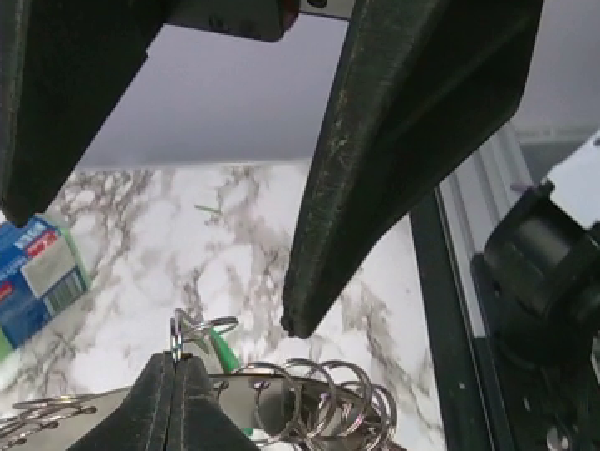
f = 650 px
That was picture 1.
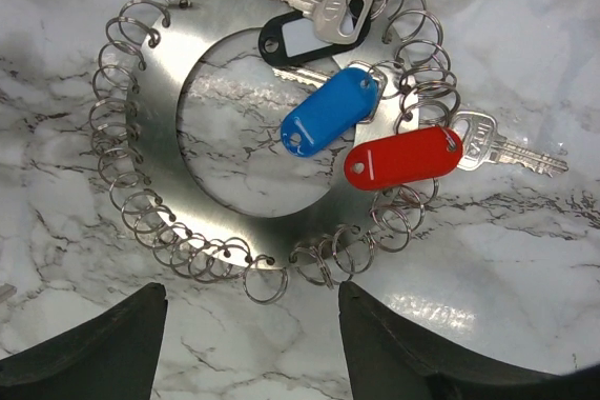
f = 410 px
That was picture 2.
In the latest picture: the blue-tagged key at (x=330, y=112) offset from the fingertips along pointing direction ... 8 cm
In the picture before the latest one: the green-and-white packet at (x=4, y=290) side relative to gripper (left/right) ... Left
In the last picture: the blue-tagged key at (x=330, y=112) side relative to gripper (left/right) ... Right
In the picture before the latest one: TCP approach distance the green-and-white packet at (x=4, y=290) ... 27 cm
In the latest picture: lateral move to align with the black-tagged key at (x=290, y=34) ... Right by 2 cm
